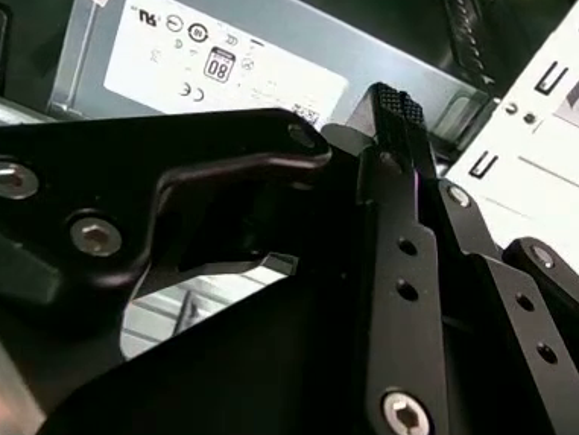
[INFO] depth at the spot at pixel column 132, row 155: 4 in
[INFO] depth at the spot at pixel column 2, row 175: 3 in
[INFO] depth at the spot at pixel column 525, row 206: 16 in
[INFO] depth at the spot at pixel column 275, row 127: 4 in
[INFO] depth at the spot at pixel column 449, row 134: 8 in
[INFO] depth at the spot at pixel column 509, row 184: 16 in
